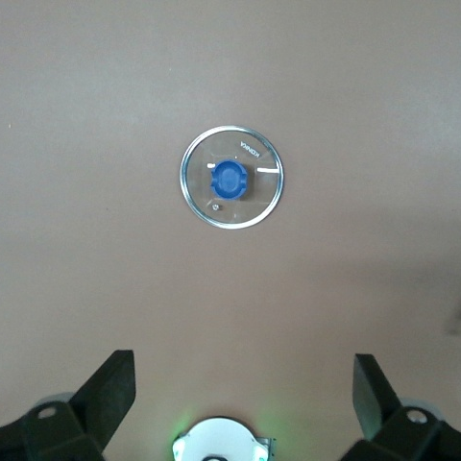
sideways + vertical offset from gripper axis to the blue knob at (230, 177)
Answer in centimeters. 4.9 centimeters left, 11.4 centimeters up.
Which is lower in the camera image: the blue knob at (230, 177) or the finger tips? The finger tips.
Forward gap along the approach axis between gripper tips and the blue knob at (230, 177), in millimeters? Approx. 422 millimeters.
